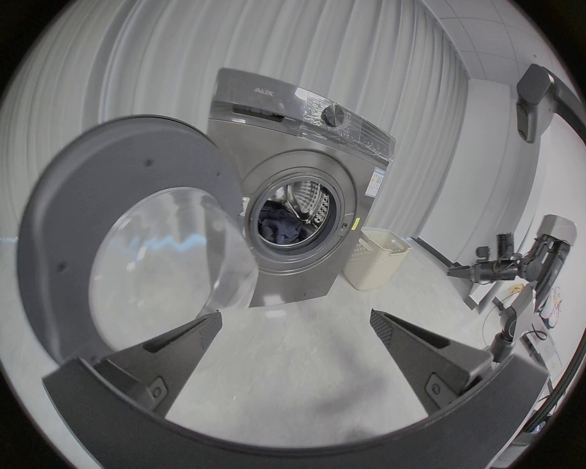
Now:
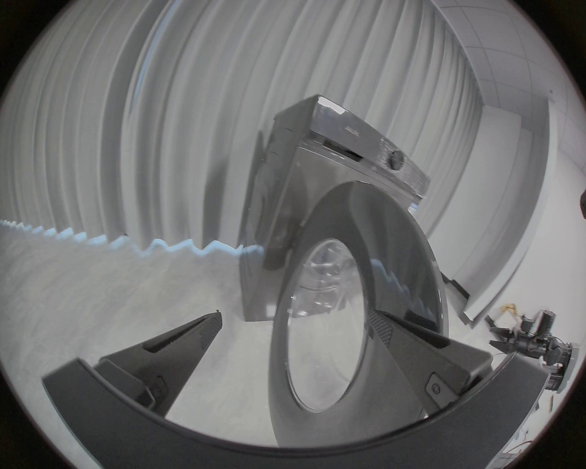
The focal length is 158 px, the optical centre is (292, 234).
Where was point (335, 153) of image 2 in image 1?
[249, 117]
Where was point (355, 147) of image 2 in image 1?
[270, 107]
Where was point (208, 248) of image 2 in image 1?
[186, 243]
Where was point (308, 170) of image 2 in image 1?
[223, 139]
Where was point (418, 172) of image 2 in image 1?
[375, 130]
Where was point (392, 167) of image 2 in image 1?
[328, 123]
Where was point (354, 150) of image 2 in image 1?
[271, 110]
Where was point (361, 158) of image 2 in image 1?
[282, 118]
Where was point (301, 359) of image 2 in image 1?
[268, 349]
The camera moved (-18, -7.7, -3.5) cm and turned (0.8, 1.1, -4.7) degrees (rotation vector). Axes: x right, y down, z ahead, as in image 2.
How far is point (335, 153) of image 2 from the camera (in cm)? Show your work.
Same point in image 1: (249, 117)
Lens distortion: too large to triangulate
Depth by eye ≈ 33.8 cm
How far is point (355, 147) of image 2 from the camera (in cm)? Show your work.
Same point in image 1: (270, 107)
Lens distortion: too large to triangulate
Depth by eye ≈ 33.1 cm
